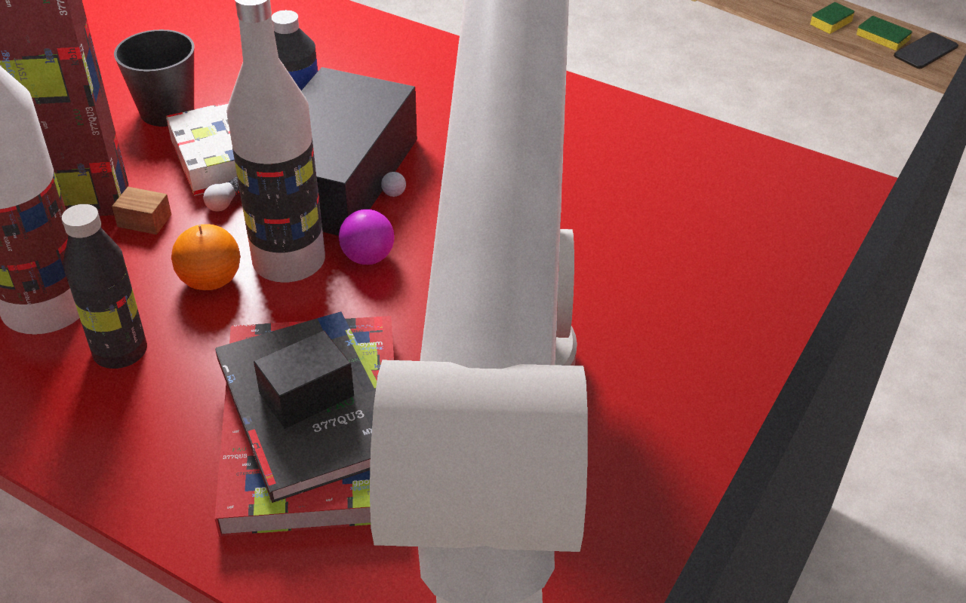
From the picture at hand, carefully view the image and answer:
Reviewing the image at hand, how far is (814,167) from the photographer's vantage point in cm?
132.0

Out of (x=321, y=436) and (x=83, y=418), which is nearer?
(x=321, y=436)

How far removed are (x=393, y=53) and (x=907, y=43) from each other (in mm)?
1632

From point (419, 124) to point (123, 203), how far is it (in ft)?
1.19

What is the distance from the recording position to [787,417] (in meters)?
0.73

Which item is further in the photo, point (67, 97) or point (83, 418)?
point (67, 97)

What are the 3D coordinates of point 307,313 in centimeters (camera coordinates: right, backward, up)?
(-17.4, -113.5, -1.2)

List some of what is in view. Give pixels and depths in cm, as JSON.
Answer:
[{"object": "box", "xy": [203, 146], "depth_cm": 127.6}, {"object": "ball", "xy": [393, 184], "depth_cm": 125.2}]

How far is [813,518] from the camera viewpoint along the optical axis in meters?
1.34

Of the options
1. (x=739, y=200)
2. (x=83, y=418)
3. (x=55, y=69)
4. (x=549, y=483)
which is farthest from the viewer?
(x=739, y=200)

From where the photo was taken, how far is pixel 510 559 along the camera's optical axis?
581 mm

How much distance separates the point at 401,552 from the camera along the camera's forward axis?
3.065 feet

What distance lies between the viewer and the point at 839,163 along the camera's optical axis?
132.6cm

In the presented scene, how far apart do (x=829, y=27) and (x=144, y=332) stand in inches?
80.61

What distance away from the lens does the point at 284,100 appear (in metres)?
1.04

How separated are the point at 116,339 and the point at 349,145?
1.060 ft

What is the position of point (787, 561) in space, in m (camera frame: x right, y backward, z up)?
(0.319, -1.199, -0.274)

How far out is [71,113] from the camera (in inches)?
45.23
